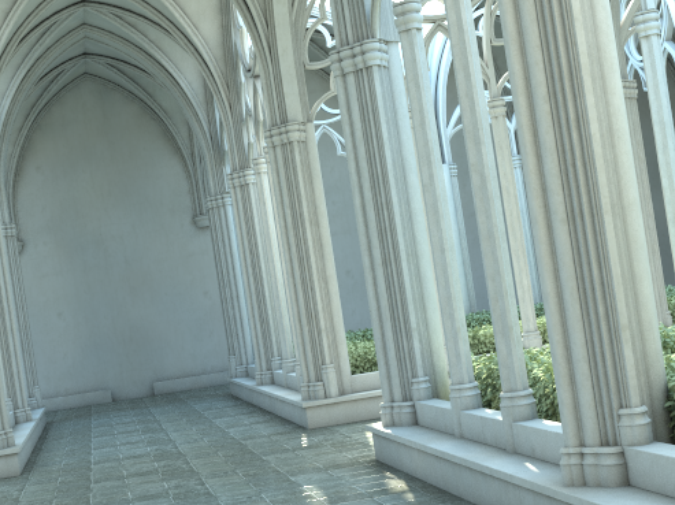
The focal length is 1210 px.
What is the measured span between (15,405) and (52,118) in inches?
407

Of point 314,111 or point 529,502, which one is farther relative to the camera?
point 314,111

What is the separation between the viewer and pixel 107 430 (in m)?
20.3

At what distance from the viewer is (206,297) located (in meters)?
28.8

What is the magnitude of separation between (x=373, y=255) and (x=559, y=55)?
4.83 meters

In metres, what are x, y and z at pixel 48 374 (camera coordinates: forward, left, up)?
(27.99, 6.78, -2.86)

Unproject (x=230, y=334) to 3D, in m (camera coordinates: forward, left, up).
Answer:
(24.30, 2.15, -1.65)

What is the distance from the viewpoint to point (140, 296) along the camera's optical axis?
2854 centimetres

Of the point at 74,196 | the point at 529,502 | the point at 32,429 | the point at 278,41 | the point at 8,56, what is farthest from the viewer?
the point at 74,196

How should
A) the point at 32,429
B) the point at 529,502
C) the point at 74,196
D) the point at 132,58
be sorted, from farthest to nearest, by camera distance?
1. the point at 74,196
2. the point at 132,58
3. the point at 32,429
4. the point at 529,502

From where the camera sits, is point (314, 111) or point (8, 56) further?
point (8, 56)

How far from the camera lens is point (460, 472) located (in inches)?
371

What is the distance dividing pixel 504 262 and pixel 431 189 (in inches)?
57.2

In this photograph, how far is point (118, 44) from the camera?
24193mm

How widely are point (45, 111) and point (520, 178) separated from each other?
11085 mm

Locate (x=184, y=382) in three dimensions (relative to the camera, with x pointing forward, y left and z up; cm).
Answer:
(2845, 362, -308)

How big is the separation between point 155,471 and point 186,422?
6.00m

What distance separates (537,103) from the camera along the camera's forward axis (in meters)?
7.41

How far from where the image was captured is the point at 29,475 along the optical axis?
15072 mm

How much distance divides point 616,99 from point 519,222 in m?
9.72

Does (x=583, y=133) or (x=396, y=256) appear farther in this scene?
(x=396, y=256)

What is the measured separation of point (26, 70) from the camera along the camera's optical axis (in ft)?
75.5

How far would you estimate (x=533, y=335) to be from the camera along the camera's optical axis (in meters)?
17.0
